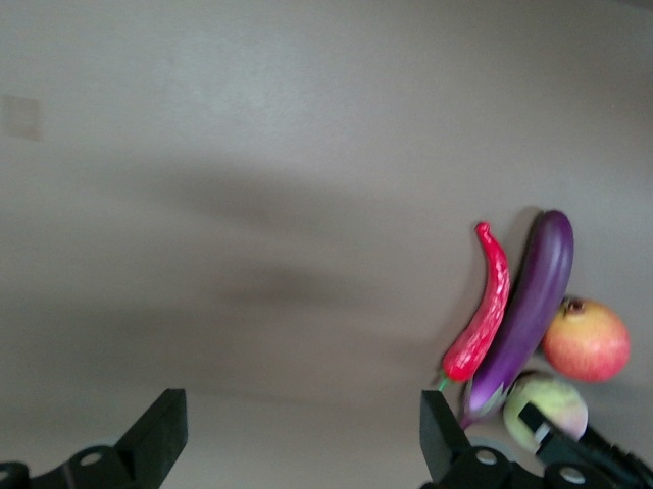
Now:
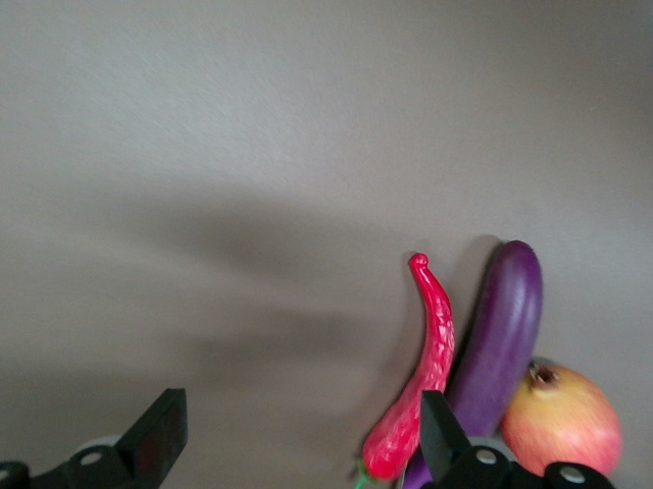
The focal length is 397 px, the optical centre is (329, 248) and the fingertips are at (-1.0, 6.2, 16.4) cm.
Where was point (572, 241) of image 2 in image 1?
[596, 208]
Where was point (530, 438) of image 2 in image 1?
[564, 348]
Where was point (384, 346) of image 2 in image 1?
[457, 289]
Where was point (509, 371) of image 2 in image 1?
[549, 303]
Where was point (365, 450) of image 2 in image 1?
[445, 363]
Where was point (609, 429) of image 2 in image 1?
[621, 339]
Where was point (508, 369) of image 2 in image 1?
[548, 302]
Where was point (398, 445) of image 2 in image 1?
[470, 357]
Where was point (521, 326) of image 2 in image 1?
[558, 271]
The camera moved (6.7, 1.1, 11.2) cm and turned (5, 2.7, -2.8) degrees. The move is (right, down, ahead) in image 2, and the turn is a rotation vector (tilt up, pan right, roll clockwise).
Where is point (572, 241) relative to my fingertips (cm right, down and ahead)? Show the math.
In image 1: (596, 208)
Lens distortion: small, but the parallax is too slight for a reliable depth
Depth ≈ 29.8 cm
Right of the camera ≈ 18.5 cm
Down from the camera ≈ -0.5 cm
Offset = (right, down, depth) − fingertips = (18.5, -0.5, 29.8) − (-1.0, 6.2, 16.4) = (19.5, -6.7, 13.4) cm
Between the fingers? no
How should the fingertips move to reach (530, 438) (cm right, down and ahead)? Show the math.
In image 1: (564, 348)
Lens distortion: small
Corrected for the turn = (564, 348) rotated by (-5, -2.7, 2.8) degrees = (539, 394)
Parallax in y = 394 − 438 = -44 px
Pixels from centre = 394 − 248 = 146 px
Depth = (focal length × move down − pixels from centre × move ahead) ÷ parallax = (397 × 1.1 − 146 × 11.2) ÷ (-44) = (436.7 − 1635.2) ÷ (-44) = -1198.5 ÷ (-44) = 27.2 cm
Right of the camera ≈ 13.9 cm
Down from the camera ≈ 13.2 cm
Offset = (right, down, depth) − fingertips = (13.9, 13.2, 27.2) − (-1.0, 6.2, 16.4) = (14.9, 7.0, 10.8) cm
Between the fingers? no
